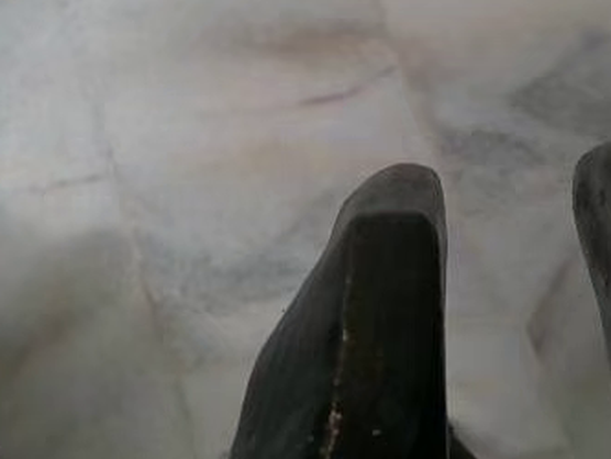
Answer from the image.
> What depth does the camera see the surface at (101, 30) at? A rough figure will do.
The picture puts the surface at (101, 30) at a depth of 28 inches.
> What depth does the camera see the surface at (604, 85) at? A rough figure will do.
The picture puts the surface at (604, 85) at a depth of 27 inches.
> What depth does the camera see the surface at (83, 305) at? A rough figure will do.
The picture puts the surface at (83, 305) at a depth of 28 inches.
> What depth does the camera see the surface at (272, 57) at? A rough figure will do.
The picture puts the surface at (272, 57) at a depth of 28 inches.
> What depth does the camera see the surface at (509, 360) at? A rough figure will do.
The picture puts the surface at (509, 360) at a depth of 27 inches.
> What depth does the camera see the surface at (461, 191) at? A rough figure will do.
The picture puts the surface at (461, 191) at a depth of 27 inches.
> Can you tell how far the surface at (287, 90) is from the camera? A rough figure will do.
The distance from the camera to the surface at (287, 90) is 28 inches.
